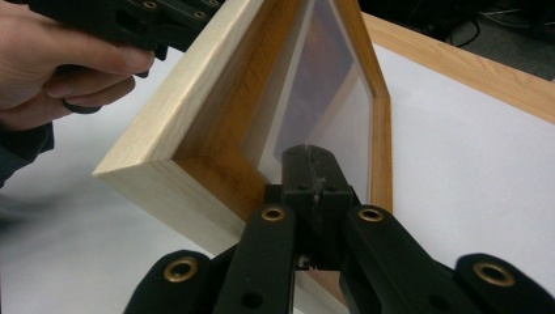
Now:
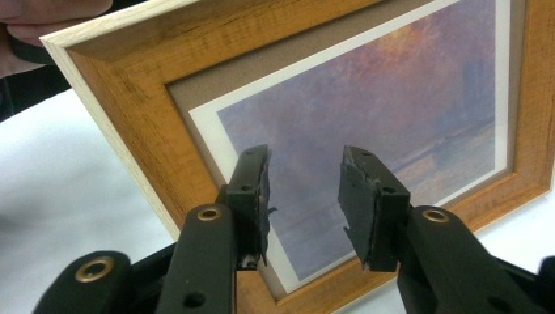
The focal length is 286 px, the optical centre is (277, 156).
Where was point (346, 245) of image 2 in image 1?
hidden
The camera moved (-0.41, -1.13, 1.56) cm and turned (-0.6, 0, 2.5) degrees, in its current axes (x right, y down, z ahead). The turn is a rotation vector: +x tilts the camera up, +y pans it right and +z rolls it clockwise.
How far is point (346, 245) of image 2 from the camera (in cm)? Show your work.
In image 1: hidden, so can't triangulate
Depth ≈ 18.1 cm
